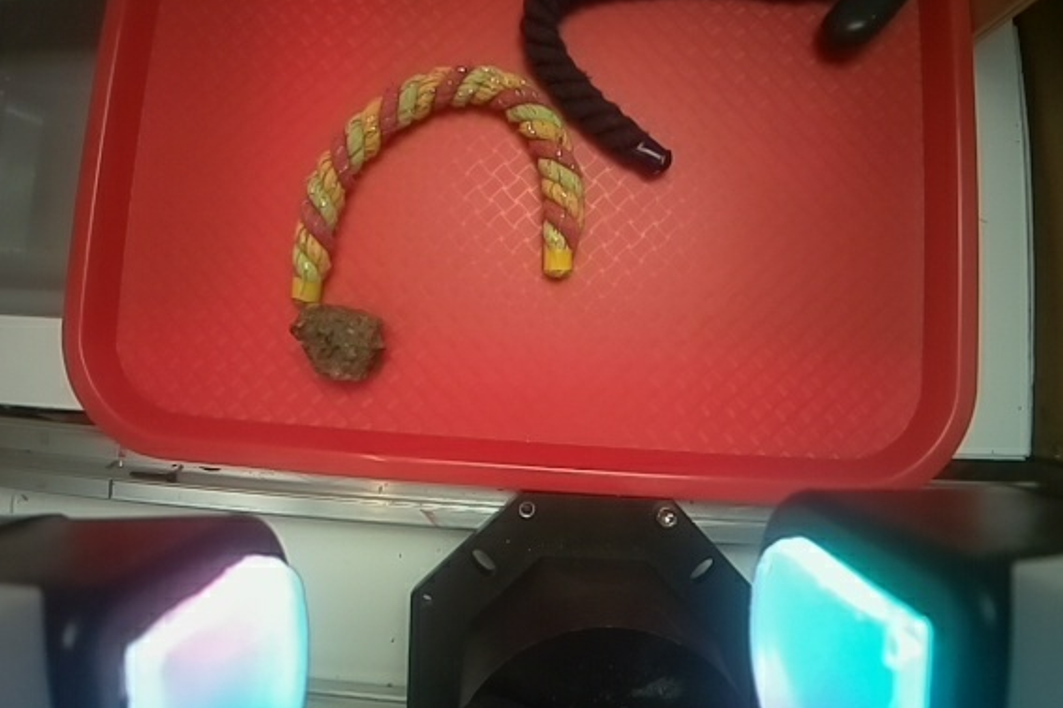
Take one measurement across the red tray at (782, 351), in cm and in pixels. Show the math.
Actual span ≈ 41.3 cm
Edges: (81, 182), (975, 182)
Span in the image = 975 - 81 = 894 px
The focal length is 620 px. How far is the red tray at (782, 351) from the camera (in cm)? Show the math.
Distance from the camera = focal length * actual span / span in the image = 620 * 41.3 / 894 = 28.6 cm
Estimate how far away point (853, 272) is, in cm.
27.6
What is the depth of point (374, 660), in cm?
27.2
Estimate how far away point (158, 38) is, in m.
0.295
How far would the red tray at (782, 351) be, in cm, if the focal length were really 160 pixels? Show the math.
Distance from the camera = focal length * actual span / span in the image = 160 * 41.3 / 894 = 7.4 cm
